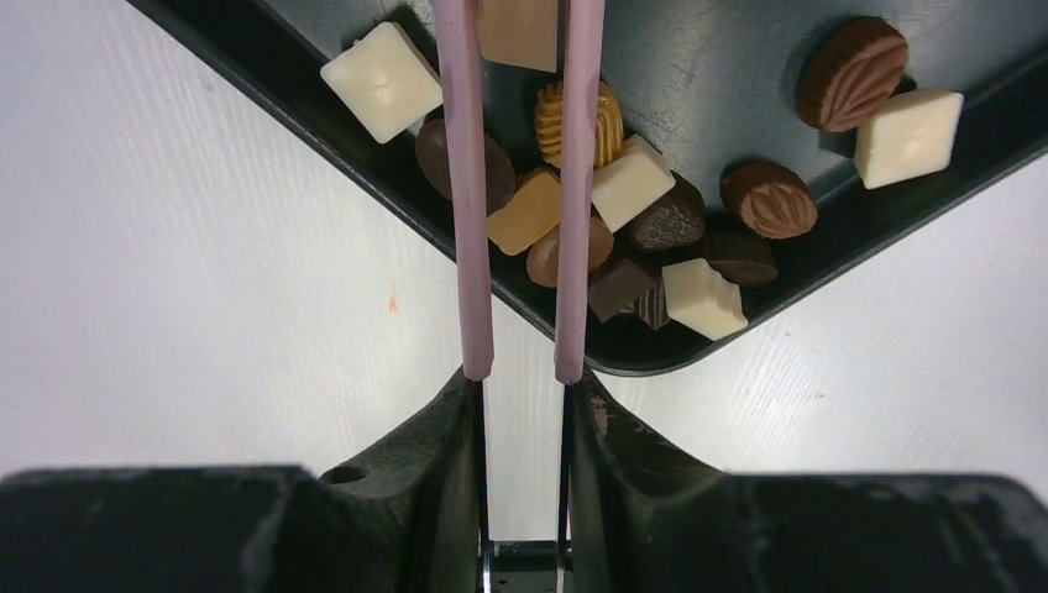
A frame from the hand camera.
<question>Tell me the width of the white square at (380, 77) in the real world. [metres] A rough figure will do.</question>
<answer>Around 0.03 m across.</answer>
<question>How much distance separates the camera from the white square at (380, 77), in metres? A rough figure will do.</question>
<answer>That's 0.16 m.</answer>
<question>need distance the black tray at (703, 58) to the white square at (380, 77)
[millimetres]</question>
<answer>approx 103 mm</answer>
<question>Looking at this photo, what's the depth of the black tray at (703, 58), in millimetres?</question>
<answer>174 mm.</answer>
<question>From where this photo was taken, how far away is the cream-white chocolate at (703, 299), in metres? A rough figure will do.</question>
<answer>Looks like 0.19 m.</answer>
